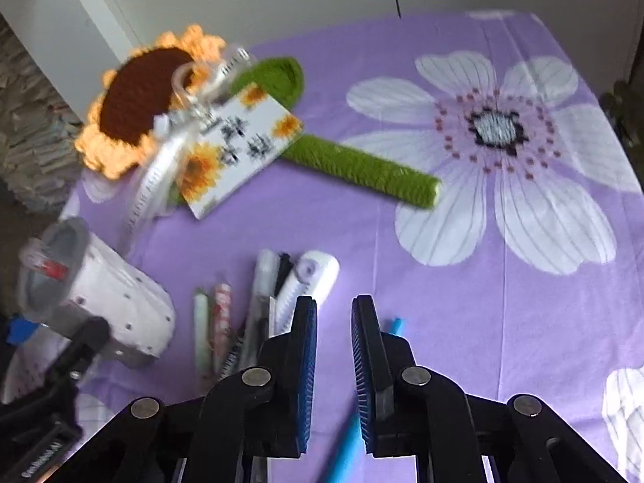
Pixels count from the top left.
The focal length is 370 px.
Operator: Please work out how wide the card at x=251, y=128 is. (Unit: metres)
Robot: Approximately 0.10 metres
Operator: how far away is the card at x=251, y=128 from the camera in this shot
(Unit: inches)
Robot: Approximately 11 inches
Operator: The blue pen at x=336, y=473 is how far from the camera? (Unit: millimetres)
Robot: Approximately 157 millimetres
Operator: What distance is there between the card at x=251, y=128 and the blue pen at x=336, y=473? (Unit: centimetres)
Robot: Approximately 25 centimetres
